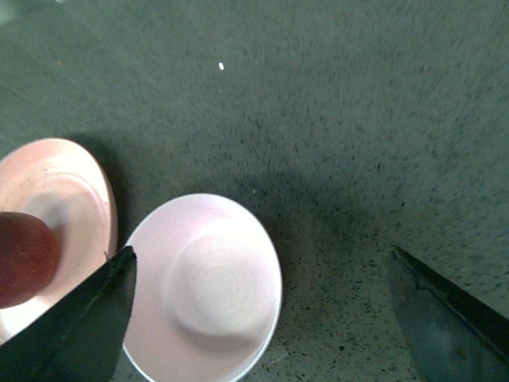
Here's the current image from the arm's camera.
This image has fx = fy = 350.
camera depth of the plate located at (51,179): 37.7 centimetres
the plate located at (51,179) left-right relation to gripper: left
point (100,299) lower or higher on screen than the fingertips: lower
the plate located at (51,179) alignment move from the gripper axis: left 20.9 centimetres, down 12.0 centimetres
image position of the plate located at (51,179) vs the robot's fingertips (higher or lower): higher
